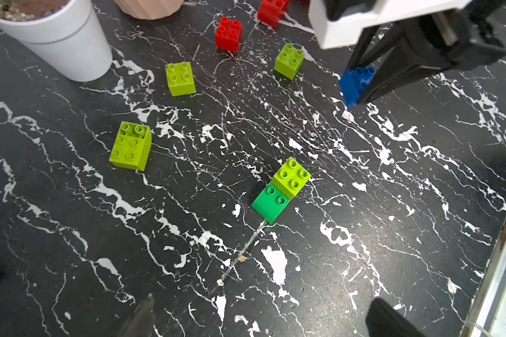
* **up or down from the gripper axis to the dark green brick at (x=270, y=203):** down
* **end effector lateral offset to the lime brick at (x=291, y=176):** right: 33 millimeters
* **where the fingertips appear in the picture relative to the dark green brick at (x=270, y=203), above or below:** below
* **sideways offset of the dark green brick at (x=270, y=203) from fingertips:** right: 10 millimeters
